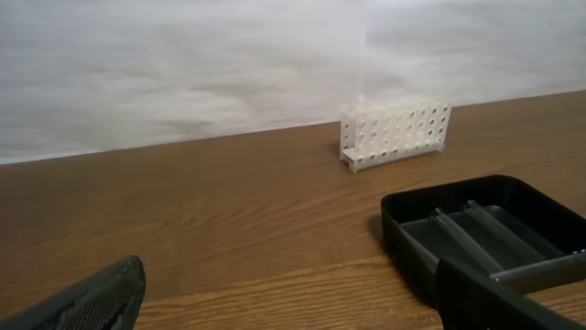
How distant is the rack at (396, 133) from the gripper fingertips, in cm? Answer: around 43.1 cm
Please report the left/right offset of the tray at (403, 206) from the gripper. Use cm. Answer: right 12.4 cm
Forward distance along the gripper's pointing direction, fingertips to the tray, in cm? Answer: around 23.2 cm
